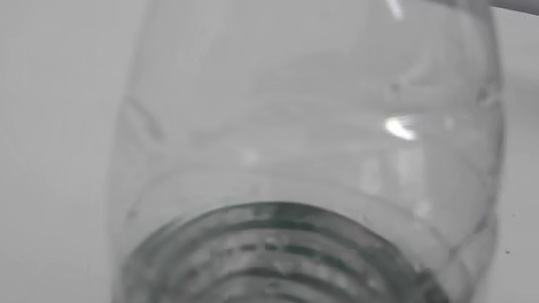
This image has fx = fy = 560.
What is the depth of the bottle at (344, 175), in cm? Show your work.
True size ≈ 21.2 cm
Edge pixels: (110, 175), (499, 175)
Size in the image = 499 - 110 = 389 px
Distance = focal length × true size / size in the image = 560 × 21.2 / 389 = 30.5 cm
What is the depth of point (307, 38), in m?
0.45
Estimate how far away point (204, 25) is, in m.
0.43
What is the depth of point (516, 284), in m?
0.24
